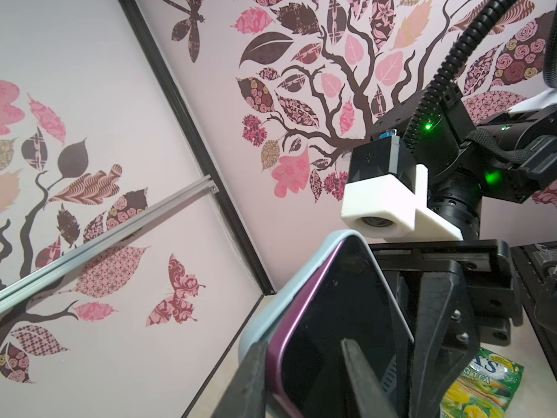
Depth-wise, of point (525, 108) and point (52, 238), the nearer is point (525, 108).
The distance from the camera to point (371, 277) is 12.6 centimeters.
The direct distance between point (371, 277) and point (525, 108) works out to 25.7 centimeters.
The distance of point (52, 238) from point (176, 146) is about 38.9 centimeters.
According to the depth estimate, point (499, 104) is 50.9 centimeters from the camera.
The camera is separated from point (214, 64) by 76.4 centimeters.
